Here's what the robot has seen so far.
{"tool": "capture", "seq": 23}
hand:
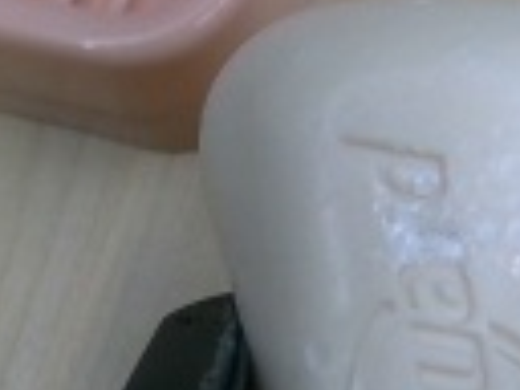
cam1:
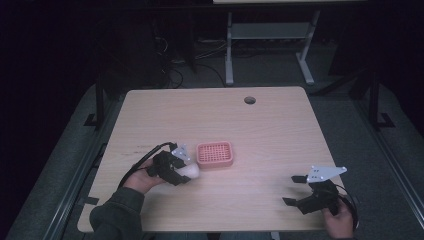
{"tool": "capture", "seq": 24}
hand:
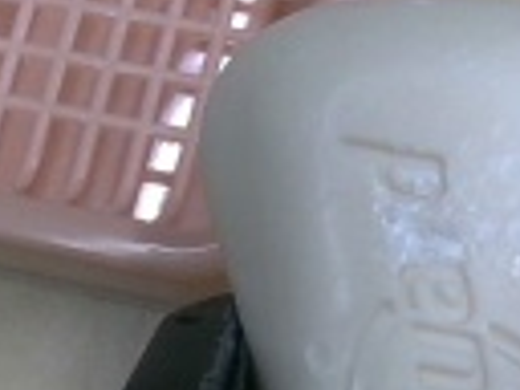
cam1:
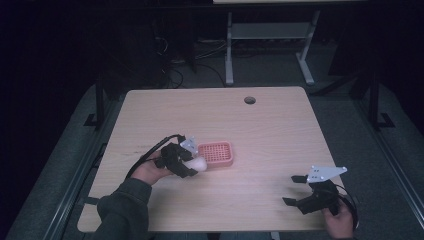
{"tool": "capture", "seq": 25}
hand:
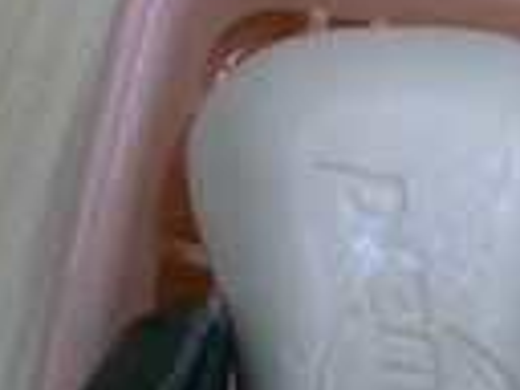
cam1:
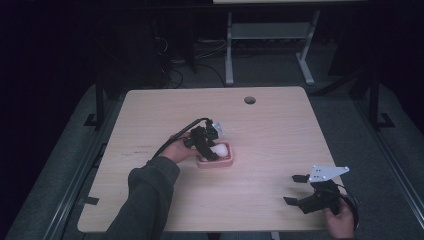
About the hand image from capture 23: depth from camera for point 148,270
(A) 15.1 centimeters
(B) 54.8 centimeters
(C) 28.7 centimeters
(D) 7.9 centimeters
(A) 15.1 centimeters
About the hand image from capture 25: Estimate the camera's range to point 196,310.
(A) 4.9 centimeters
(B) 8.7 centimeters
(B) 8.7 centimeters
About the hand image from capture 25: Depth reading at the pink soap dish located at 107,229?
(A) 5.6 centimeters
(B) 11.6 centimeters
(B) 11.6 centimeters
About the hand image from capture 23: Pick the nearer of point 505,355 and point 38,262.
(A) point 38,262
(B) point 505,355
(B) point 505,355
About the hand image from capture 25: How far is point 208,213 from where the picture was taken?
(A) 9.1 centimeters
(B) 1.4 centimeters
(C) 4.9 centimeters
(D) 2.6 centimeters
(A) 9.1 centimeters
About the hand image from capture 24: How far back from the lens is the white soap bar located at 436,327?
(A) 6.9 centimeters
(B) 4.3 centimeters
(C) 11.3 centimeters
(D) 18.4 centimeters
(A) 6.9 centimeters
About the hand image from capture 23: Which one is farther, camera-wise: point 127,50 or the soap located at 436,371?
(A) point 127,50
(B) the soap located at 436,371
(A) point 127,50
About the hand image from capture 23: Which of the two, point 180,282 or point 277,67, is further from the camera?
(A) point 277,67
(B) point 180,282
(B) point 180,282
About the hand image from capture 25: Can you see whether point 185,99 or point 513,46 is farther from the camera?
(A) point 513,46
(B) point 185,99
(B) point 185,99
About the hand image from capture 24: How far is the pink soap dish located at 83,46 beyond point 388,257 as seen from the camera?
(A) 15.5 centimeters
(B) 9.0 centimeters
(B) 9.0 centimeters
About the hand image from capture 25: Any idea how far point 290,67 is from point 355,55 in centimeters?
0.7 centimeters
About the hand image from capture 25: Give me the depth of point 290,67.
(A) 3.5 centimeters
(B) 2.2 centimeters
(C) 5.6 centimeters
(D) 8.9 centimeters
(D) 8.9 centimeters
